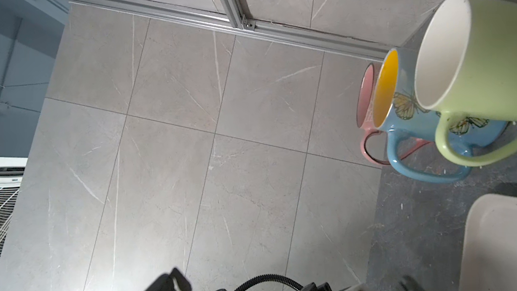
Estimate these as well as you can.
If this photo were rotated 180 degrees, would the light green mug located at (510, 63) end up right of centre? no
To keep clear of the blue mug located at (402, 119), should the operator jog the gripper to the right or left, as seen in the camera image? left
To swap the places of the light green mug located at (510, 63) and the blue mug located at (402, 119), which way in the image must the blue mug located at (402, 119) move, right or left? right
